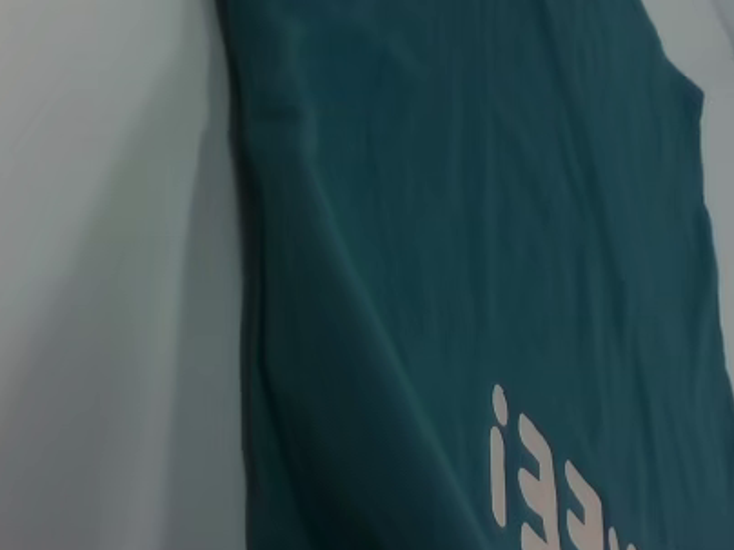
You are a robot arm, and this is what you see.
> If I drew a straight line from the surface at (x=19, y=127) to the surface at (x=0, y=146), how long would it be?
0.007 meters
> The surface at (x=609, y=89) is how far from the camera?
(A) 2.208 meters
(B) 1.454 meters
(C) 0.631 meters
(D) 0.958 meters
C
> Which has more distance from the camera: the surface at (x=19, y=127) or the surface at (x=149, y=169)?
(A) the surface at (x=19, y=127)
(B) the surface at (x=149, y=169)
B
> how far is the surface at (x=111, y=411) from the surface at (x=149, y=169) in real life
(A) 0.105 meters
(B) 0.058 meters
B
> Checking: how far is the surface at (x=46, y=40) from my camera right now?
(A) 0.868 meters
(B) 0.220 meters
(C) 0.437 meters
B
